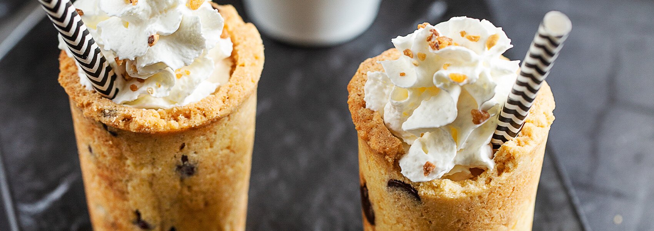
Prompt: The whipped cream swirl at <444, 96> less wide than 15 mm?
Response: no

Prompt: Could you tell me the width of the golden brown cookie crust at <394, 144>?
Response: 54 mm

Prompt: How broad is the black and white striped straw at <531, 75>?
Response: 6 mm

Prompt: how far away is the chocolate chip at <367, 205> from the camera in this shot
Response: 292 mm

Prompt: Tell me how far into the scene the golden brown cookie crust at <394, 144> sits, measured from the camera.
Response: 260 mm

